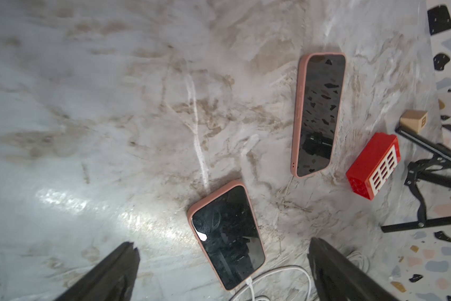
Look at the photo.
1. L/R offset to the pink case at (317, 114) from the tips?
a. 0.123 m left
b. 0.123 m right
b. 0.123 m right
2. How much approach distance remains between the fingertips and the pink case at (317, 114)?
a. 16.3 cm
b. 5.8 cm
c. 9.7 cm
a. 16.3 cm
